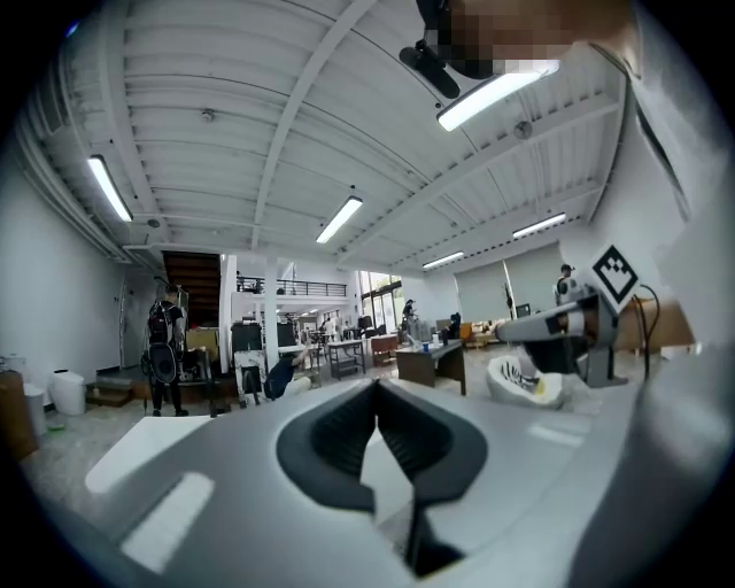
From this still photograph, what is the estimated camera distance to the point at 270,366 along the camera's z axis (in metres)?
2.661

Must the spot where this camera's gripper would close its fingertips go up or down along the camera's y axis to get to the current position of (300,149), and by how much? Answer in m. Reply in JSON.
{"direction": "up", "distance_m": 1.525}

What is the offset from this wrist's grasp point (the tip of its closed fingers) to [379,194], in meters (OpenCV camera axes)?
(0.080, -1.446, 2.177)

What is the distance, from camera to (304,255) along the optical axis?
3574 millimetres

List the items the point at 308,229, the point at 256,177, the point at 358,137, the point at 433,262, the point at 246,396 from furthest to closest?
the point at 433,262 → the point at 308,229 → the point at 246,396 → the point at 256,177 → the point at 358,137

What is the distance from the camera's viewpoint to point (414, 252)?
176.38 inches

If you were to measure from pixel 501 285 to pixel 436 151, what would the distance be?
14.100ft

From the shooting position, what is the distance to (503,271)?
4.298 m

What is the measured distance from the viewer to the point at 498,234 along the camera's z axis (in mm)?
3631

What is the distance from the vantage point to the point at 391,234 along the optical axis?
11.378 feet

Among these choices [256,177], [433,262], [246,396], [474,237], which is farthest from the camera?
[433,262]

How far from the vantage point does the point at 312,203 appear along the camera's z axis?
2.303 m

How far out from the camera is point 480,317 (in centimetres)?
474.0

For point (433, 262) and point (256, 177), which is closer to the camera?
point (256, 177)

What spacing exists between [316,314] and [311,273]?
120.7 centimetres

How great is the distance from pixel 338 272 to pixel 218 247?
3.534m

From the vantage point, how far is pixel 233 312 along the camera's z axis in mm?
3623

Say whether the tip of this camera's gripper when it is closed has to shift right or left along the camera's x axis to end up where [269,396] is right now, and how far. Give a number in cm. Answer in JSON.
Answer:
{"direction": "left", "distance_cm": 137.1}

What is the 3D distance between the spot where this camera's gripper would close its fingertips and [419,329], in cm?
468.7

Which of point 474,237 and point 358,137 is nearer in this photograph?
point 358,137

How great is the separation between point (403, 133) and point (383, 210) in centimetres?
133.7

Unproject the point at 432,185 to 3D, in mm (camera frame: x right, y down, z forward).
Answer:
(793, -1438, 2060)

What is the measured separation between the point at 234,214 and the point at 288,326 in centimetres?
230.2

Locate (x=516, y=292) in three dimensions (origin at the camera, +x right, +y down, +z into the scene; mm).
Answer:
(4085, 8, 4156)

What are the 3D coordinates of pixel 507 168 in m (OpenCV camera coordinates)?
(1.840, -1.710, 1.729)

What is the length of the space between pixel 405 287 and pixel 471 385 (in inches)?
141.43

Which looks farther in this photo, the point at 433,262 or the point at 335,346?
the point at 433,262
